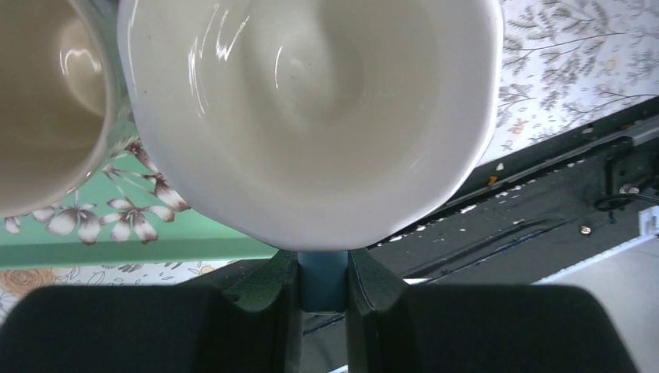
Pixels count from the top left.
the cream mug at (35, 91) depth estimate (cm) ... 19.5
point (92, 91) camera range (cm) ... 22.5
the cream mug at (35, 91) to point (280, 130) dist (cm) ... 19.6
